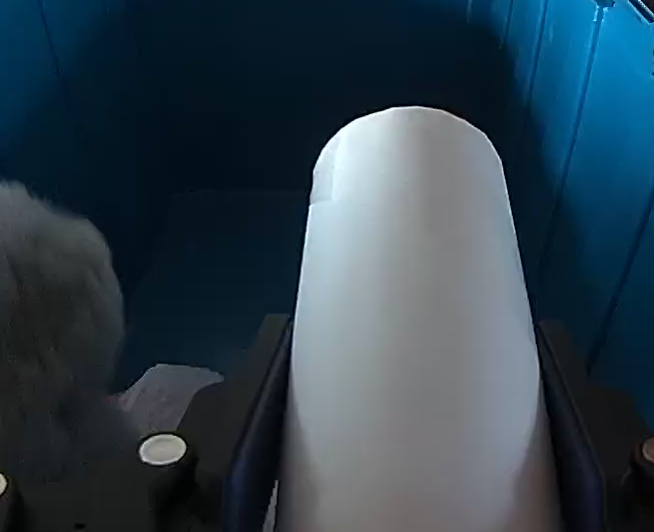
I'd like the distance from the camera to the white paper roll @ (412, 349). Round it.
Roughly 9 cm from the viewpoint.
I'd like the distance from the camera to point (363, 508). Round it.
Roughly 8 cm from the viewpoint.
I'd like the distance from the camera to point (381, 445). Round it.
Roughly 8 cm from the viewpoint.
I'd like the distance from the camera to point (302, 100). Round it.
Roughly 56 cm from the viewpoint.
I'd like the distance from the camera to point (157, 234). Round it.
Roughly 60 cm from the viewpoint.
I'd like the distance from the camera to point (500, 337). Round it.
Roughly 10 cm from the viewpoint.
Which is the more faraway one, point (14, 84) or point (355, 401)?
That's point (14, 84).
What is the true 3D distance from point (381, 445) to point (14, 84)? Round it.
Roughly 38 cm.
